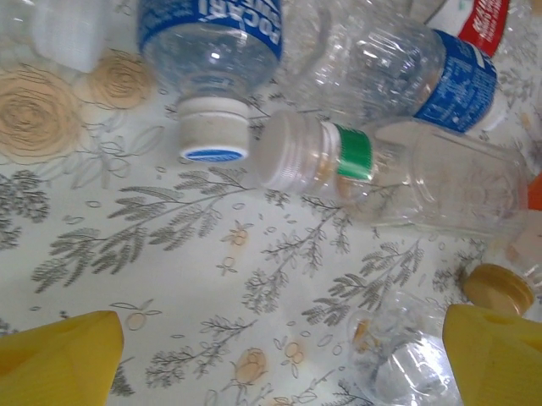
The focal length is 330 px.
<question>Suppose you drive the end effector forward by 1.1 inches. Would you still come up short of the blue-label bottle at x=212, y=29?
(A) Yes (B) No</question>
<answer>(A)</answer>
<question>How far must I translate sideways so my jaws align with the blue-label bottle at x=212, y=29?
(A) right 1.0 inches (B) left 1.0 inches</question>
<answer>(B)</answer>
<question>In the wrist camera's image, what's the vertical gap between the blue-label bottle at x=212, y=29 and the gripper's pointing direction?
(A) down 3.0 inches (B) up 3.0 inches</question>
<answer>(B)</answer>
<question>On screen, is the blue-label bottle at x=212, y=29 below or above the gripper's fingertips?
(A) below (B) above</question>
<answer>(B)</answer>
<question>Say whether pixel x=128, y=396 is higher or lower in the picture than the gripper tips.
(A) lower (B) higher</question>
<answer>(A)</answer>
